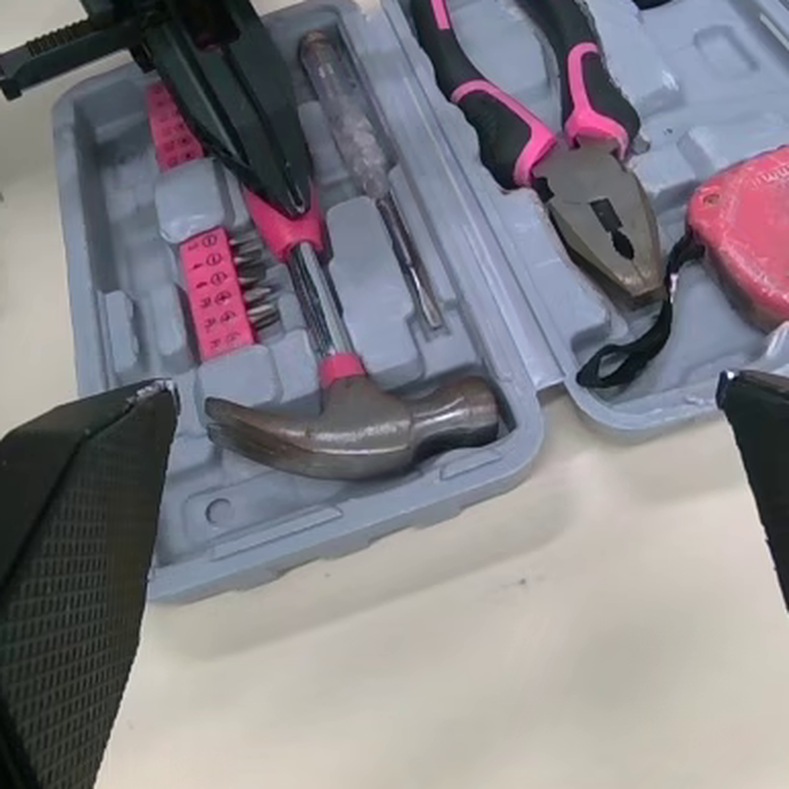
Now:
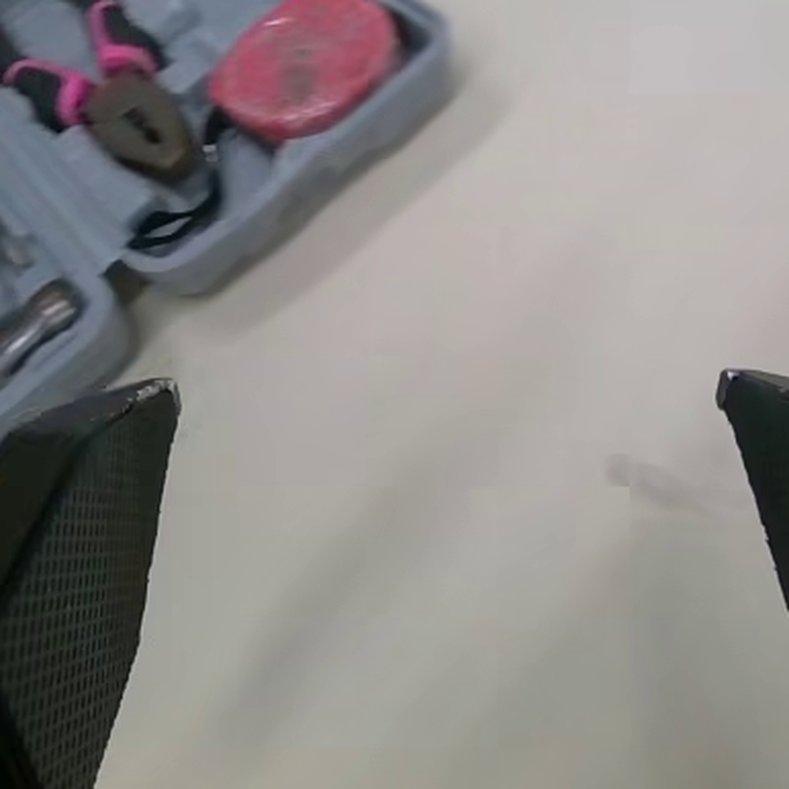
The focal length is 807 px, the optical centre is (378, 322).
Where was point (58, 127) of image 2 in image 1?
[508, 183]
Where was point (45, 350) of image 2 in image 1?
[460, 460]
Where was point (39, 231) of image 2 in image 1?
[468, 302]
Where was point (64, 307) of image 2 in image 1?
[486, 413]
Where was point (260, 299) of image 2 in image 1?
[693, 486]
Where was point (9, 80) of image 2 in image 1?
[456, 98]
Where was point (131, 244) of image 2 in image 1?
[579, 375]
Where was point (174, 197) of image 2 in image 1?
[620, 323]
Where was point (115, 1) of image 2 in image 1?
[596, 47]
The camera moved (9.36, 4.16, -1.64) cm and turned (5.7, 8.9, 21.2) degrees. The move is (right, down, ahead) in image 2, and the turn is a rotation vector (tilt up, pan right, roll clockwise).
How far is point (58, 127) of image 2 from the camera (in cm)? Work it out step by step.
Same point in image 1: (508, 183)
Lens distortion: small
Corrected for the turn = (508, 183) rotated by (-5.7, -8.9, -21.2) degrees = (340, 250)
Disparity in x = 340 − 58 = 282 px
Pixels from centre = 340 − 378 = -38 px
Depth = (focal length × move right − pixels from centre × move ahead) ÷ disparity = (807 × 9.36 − (-38) × (-1.64)) ÷ 282 = (7553.52 − 62.32) ÷ 282 = 7491.2 ÷ 282 = 26.6 cm
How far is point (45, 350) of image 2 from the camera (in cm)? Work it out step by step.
Same point in image 1: (460, 460)
Lens distortion: small
Corrected for the turn = (460, 460) rotated by (-5.7, -8.9, -21.2) degrees = (397, 524)
Disparity in x = 397 − 45 = 352 px
Pixels from centre = 397 − 378 = 19 px
Depth = (focal length × move right − pixels from centre × move ahead) ÷ disparity = (807 × 9.36 − 19 × (-1.64)) ÷ 352 = (7553.52 − (-31.16)) ÷ 352 = 7584.68 ÷ 352 = 21.5 cm
